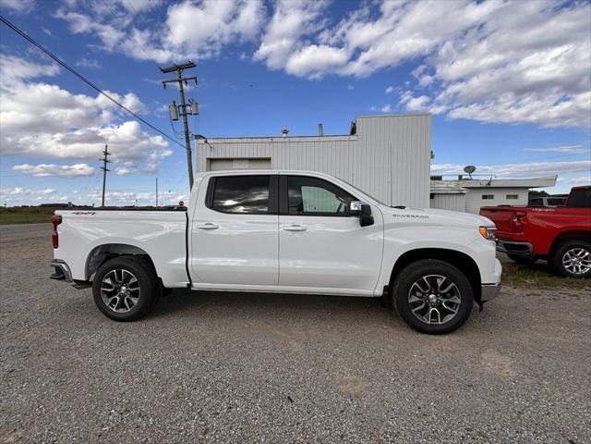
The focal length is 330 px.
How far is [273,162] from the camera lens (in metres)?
15.0

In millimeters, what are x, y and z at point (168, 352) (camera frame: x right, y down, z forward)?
(-1253, 1289, 3248)

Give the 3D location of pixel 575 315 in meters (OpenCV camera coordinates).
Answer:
(3.64, 1.22, 4.28)

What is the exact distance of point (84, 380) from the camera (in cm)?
274

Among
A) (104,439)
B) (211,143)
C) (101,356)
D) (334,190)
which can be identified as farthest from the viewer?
(211,143)

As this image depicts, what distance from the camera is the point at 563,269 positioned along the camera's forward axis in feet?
20.7

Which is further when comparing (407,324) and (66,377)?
(407,324)

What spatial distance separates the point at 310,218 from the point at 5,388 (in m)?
3.08

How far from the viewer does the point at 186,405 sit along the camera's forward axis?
2.42 m

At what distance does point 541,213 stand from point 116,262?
7314 millimetres

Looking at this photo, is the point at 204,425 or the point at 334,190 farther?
the point at 334,190

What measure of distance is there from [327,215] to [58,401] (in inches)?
114

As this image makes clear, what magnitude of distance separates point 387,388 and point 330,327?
128 cm

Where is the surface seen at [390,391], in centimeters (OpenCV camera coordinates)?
(75, 134, 261)

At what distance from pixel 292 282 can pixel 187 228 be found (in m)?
1.42

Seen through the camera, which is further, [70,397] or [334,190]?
[334,190]

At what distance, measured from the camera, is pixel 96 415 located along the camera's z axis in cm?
230

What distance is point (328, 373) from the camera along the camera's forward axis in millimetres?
2879

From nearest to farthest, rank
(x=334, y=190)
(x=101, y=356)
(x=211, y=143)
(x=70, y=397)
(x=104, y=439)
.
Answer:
(x=104, y=439) < (x=70, y=397) < (x=101, y=356) < (x=334, y=190) < (x=211, y=143)

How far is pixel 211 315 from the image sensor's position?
430cm

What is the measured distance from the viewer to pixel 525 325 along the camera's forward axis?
13.0 ft

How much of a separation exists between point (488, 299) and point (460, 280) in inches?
16.8

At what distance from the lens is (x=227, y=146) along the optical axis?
1516 cm
